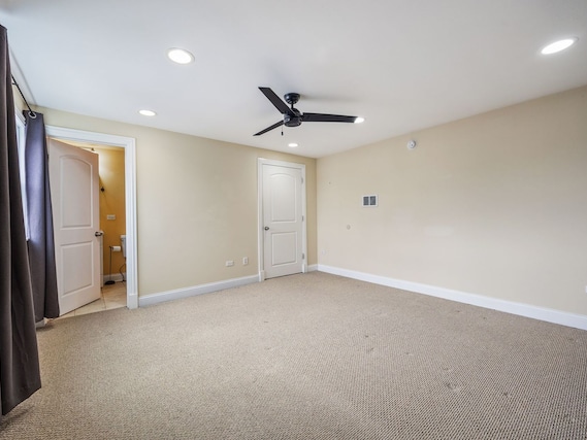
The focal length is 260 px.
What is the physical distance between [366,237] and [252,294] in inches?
89.4

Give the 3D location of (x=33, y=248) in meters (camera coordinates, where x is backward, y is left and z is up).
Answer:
(-2.65, 2.73, -0.30)

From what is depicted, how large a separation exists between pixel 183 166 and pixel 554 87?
449 cm

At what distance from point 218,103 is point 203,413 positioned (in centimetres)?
280

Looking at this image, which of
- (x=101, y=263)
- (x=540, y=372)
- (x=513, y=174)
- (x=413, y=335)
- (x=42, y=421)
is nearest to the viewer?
(x=42, y=421)

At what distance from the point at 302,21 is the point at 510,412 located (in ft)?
9.05

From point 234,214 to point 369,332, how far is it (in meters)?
2.76

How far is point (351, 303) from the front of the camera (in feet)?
11.6

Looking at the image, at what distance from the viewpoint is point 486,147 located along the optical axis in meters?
3.30

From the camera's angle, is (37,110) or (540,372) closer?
(540,372)

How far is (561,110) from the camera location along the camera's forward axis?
281 centimetres

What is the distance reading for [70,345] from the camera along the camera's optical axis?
2406 mm

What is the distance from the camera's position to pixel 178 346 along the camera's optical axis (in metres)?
2.40

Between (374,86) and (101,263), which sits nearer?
(374,86)

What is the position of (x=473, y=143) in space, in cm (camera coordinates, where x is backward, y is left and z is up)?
(-341, -234, 100)

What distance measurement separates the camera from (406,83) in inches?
98.5

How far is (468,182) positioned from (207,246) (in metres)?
3.85

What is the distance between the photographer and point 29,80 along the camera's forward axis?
232 centimetres

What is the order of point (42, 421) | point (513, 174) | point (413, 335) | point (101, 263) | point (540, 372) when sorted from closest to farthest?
point (42, 421) → point (540, 372) → point (413, 335) → point (513, 174) → point (101, 263)

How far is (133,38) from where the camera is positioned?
180 cm

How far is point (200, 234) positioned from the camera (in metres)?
3.99

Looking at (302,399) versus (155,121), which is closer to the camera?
(302,399)

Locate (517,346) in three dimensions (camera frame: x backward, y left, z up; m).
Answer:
(-2.37, -2.02, -1.15)
